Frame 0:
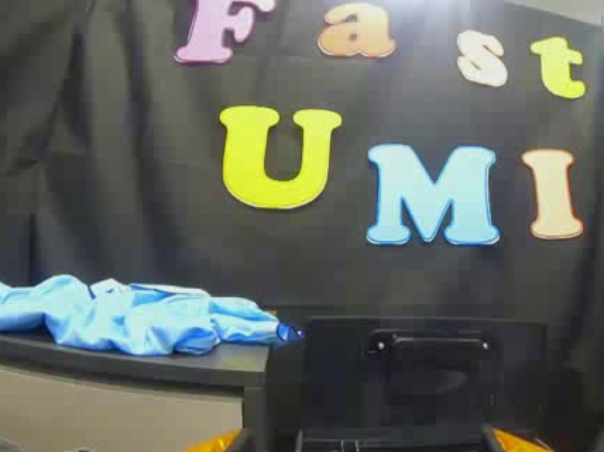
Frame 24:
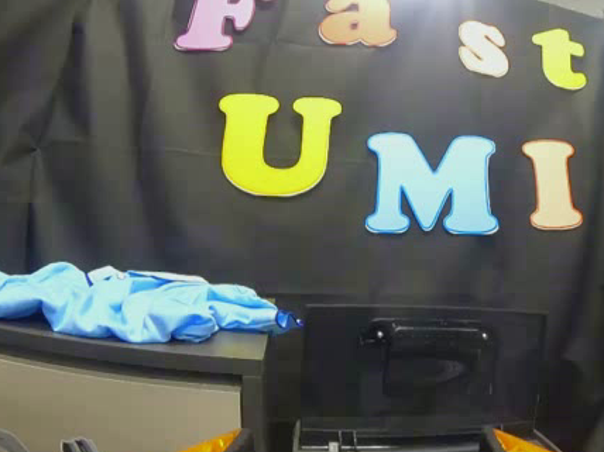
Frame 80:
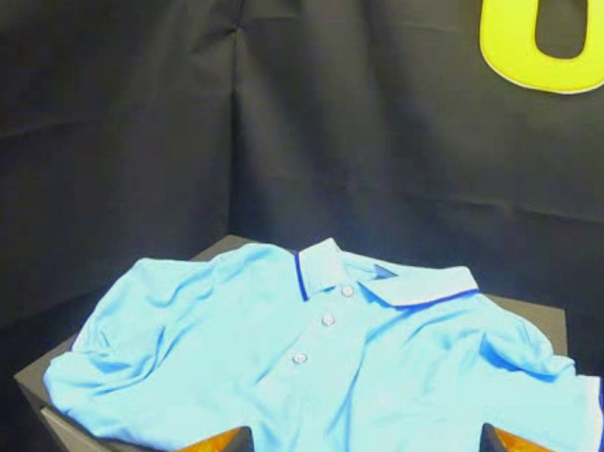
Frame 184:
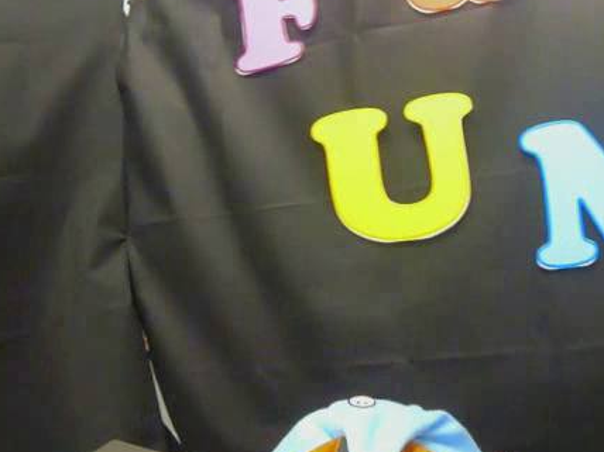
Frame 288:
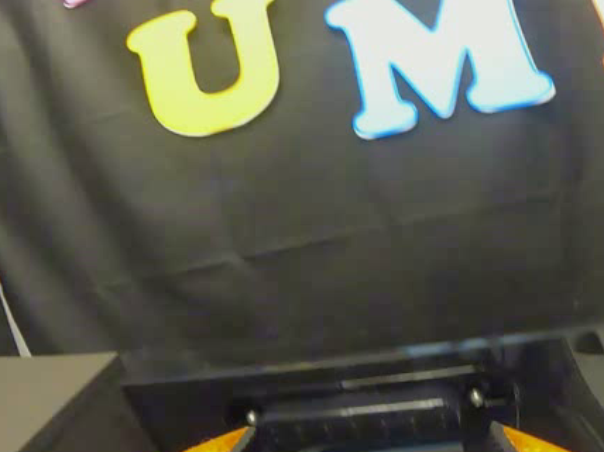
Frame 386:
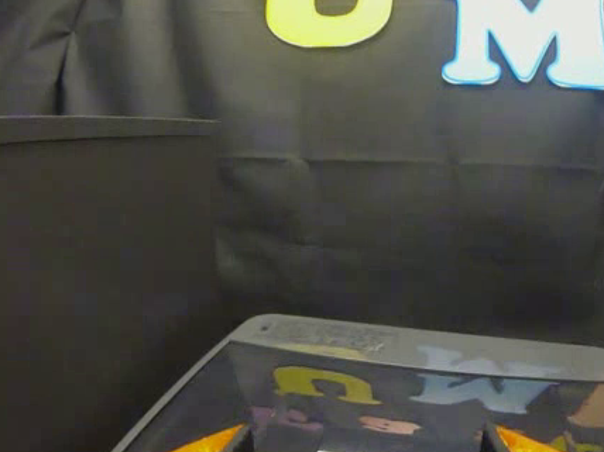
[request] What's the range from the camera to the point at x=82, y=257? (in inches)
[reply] 10.7 inches.
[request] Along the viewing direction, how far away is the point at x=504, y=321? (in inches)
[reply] 32.7 inches.
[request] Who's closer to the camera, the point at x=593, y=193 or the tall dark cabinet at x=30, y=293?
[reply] The tall dark cabinet at x=30, y=293.
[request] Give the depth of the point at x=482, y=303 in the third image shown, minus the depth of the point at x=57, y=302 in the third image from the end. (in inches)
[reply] -20.2 inches.
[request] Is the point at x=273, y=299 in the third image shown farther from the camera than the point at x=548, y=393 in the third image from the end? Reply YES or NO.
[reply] NO.
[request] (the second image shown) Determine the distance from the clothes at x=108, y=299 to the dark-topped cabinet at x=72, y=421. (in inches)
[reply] 5.4 inches.
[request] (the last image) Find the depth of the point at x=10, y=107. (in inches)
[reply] 34.0 inches.
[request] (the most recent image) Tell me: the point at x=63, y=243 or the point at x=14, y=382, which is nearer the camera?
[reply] The point at x=14, y=382.
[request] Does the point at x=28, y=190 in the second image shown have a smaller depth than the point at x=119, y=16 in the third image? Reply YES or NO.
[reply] NO.
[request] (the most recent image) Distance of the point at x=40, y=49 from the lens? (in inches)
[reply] 34.9 inches.
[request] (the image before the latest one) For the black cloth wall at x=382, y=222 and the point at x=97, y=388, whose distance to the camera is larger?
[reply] The black cloth wall at x=382, y=222.
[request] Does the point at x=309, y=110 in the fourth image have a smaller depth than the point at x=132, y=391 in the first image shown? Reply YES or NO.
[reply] NO.
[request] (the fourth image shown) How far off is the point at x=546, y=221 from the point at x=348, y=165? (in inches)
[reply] 15.8 inches.
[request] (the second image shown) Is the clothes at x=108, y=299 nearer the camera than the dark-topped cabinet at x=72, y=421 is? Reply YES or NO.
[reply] NO.
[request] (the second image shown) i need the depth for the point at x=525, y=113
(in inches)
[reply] 47.6 inches.
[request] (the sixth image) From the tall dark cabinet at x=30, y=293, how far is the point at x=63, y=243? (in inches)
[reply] 1.6 inches.
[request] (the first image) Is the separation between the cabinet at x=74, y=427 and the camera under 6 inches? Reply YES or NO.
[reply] NO.
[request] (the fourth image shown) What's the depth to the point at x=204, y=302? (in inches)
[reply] 38.8 inches.
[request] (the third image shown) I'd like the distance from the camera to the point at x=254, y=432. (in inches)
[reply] 9.1 inches.
